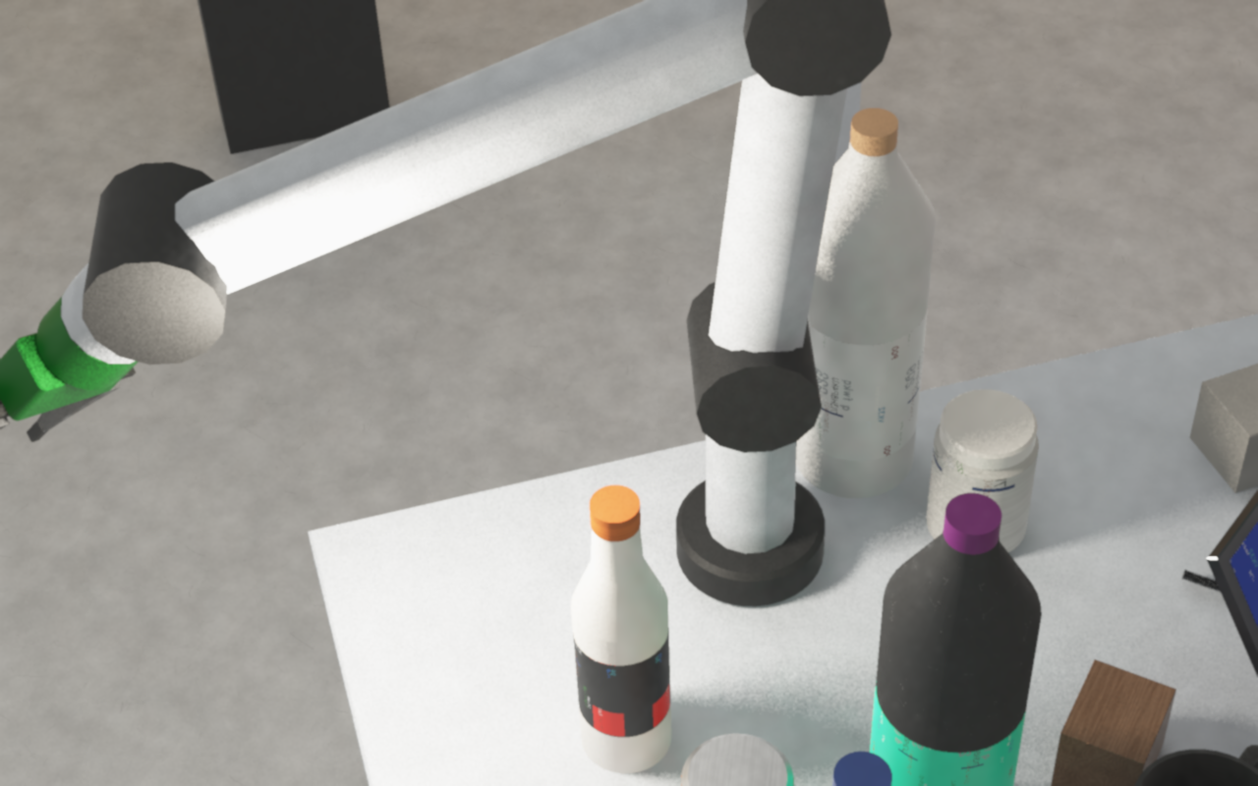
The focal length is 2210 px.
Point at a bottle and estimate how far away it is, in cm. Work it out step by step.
Pixel: (955, 656)
Edges: (879, 634), (1036, 648)
Apparent size = sqrt((1036 - 879)^2 + (648 - 634)^2) = 158 px
True size: about 8.6 cm
Distance = focal length * true size / apparent size = 2210 * 8.6 / 158 = 120.3 cm
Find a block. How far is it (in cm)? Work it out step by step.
Pixel: (1113, 729)
Edges: (1066, 719), (1157, 753)
Apparent size = sqrt((1157 - 1066)^2 + (753 - 719)^2) = 97 px
True size: about 5.9 cm
Distance = focal length * true size / apparent size = 2210 * 5.9 / 97 = 134.4 cm
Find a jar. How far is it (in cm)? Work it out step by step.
Pixel: (985, 459)
Edges: (932, 460), (1034, 475)
Apparent size = sqrt((1034 - 932)^2 + (475 - 460)^2) = 103 px
True size: about 6.9 cm
Distance = focal length * true size / apparent size = 2210 * 6.9 / 103 = 148.0 cm
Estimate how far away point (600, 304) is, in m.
2.978
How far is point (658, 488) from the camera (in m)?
1.612
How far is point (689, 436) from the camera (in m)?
2.801
